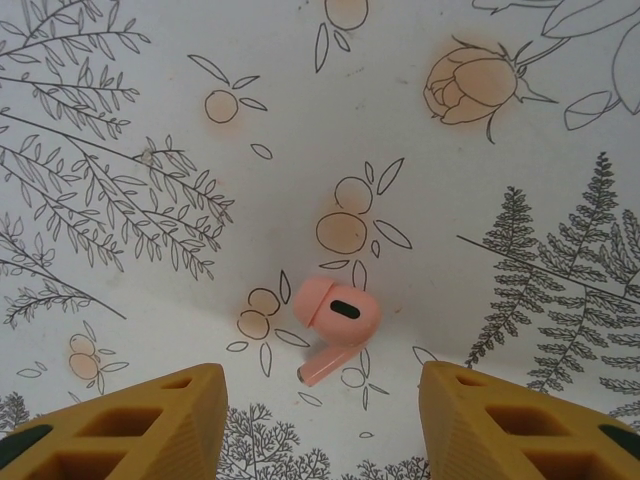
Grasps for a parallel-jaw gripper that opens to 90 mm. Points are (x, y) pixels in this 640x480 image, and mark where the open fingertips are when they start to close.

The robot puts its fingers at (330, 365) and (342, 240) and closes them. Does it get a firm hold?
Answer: Yes

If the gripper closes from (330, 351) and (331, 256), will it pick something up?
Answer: Yes

